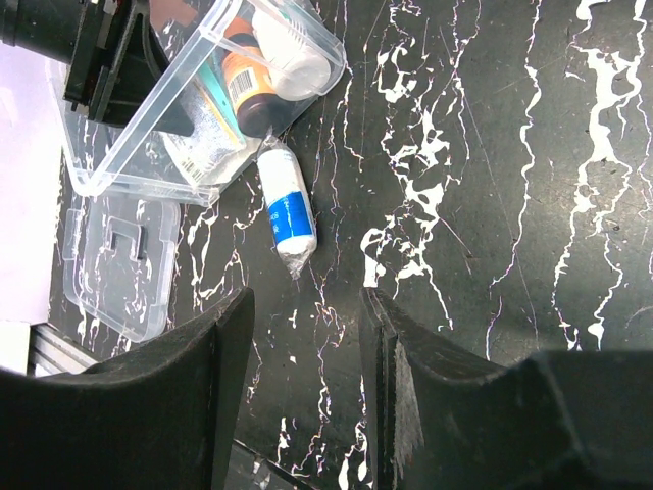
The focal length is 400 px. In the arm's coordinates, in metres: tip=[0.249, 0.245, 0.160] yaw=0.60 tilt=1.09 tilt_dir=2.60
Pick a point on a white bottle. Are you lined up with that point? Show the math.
White bottle: at (302, 71)
Going straight down, the gripper lands at: (446, 285)
Error right in the picture ≈ -0.087 m
Error up in the picture ≈ 0.153 m
Picture right, in the arm's axes = (cos(yaw), sin(yaw)) = (cos(0.60), sin(0.60)) = (0.825, 0.565)
Picture up, in the arm's axes = (-sin(yaw), cos(yaw)) = (-0.565, 0.825)
Move = error right × picture right + error up × picture up = -0.087 × (0.825, 0.565) + 0.153 × (-0.565, 0.825) = (-0.158, 0.077) m
Goal = tip + move = (0.249, 0.245) + (-0.158, 0.077) = (0.091, 0.322) m
Distance to move = √((-0.158)² + 0.077²) = 0.176 m
Lined up (within 0.02 m)? 0.176 ≥ 0.02, so no
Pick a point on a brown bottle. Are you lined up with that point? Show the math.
Brown bottle: at (259, 109)
Going straight down, the gripper lands at: (446, 285)
Error right in the picture ≈ -0.127 m
Error up in the picture ≈ 0.133 m
Picture right, in the arm's axes = (cos(yaw), sin(yaw)) = (cos(0.60), sin(0.60)) = (0.825, 0.565)
Picture up, in the arm's axes = (-sin(yaw), cos(yaw)) = (-0.565, 0.825)
Move = error right × picture right + error up × picture up = -0.127 × (0.825, 0.565) + 0.133 × (-0.565, 0.825) = (-0.180, 0.038) m
Goal = tip + move = (0.249, 0.245) + (-0.180, 0.038) = (0.069, 0.283) m
Distance to move = √((-0.180)² + 0.038²) = 0.184 m
Lined up (within 0.02 m)? 0.184 ≥ 0.02, so no
